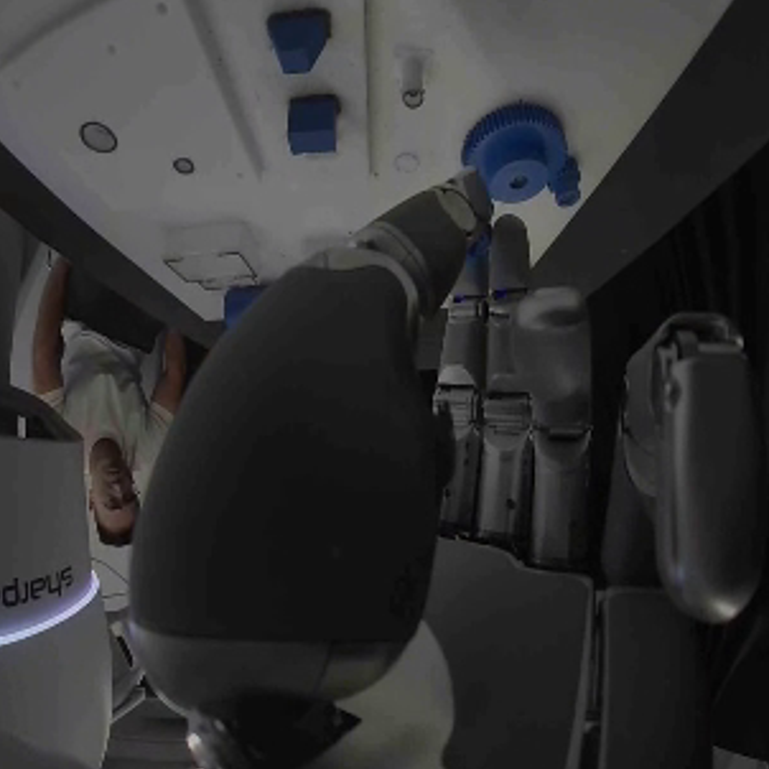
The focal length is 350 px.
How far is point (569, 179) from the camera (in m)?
0.185
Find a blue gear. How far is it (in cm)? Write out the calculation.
Pixel: (518, 154)
Opposite edges: (519, 200), (523, 103)
Size in pixels = √((523 − 519)² + (200 − 103)²) = 97 px
Actual size ≈ 4.5 cm
Depth = focal length × actual size ÷ size in pixels = 350 × 4.5 ÷ 97 = 16.2 cm
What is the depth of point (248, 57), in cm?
11.5
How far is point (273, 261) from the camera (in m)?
0.280
